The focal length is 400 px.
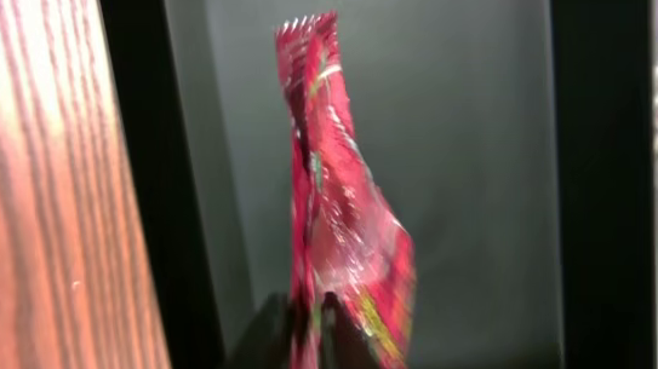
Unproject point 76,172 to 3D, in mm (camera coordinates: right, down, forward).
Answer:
(-119, -6, 178)

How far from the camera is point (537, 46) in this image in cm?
17.7

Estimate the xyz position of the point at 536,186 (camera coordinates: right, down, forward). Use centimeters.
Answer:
(9.6, 0.1, 18.7)

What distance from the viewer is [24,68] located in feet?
0.550

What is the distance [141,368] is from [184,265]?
0.061m

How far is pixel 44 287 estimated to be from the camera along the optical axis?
0.603ft

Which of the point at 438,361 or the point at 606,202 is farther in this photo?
the point at 438,361

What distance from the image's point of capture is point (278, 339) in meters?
0.072

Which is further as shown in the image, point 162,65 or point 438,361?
point 438,361

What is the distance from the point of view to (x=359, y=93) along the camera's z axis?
0.176 meters

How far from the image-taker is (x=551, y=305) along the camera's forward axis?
0.197 meters

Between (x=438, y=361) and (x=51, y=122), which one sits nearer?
(x=51, y=122)

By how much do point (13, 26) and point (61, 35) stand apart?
2.1 centimetres

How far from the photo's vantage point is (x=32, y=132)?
0.567 feet

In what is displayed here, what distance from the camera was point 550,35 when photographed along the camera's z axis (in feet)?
0.576

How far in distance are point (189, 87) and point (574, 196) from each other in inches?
7.05

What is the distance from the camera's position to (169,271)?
180 millimetres

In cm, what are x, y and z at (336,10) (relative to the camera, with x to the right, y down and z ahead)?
(0.3, -7.7, 17.1)

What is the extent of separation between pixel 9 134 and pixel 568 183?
0.258 m

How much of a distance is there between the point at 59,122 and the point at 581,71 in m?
0.229

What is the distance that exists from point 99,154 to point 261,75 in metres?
0.084
